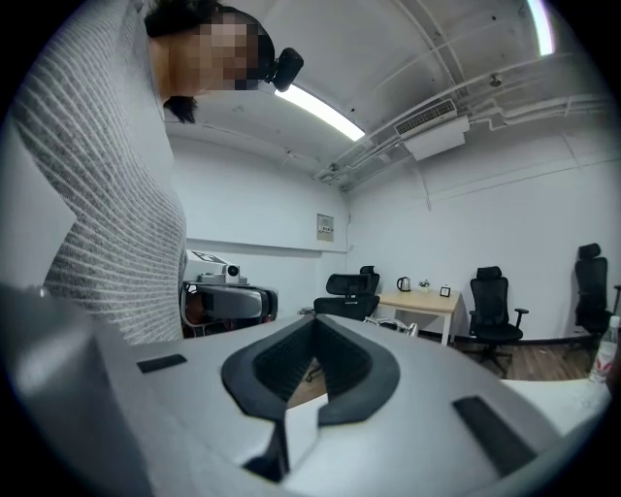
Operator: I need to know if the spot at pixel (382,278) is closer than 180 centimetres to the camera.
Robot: no
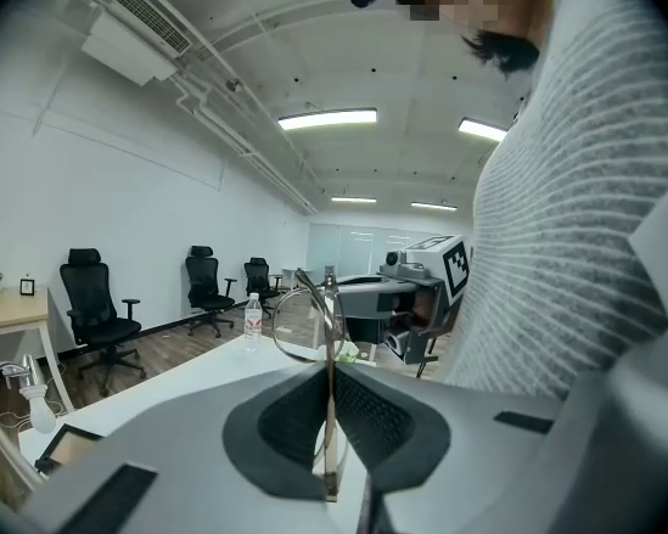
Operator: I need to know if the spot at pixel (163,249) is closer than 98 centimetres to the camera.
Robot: no
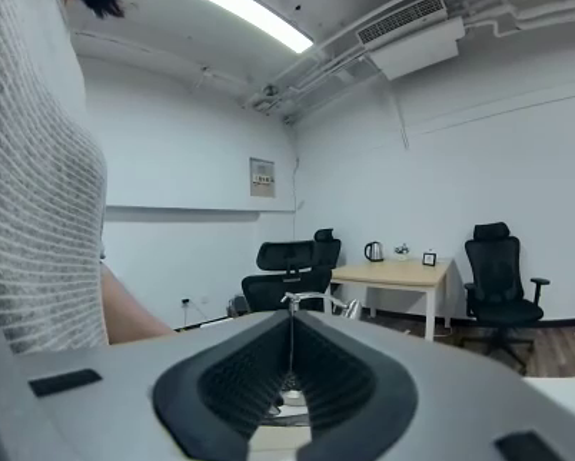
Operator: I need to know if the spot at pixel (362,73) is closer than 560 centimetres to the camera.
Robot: yes
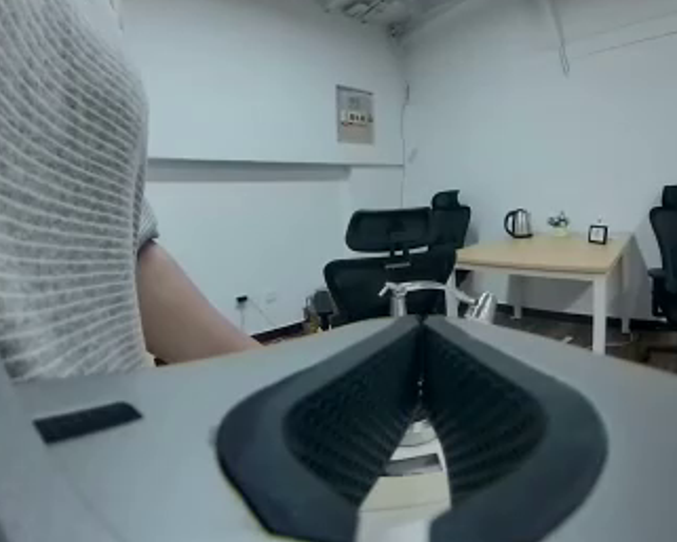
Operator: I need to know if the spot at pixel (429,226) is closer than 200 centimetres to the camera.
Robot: yes
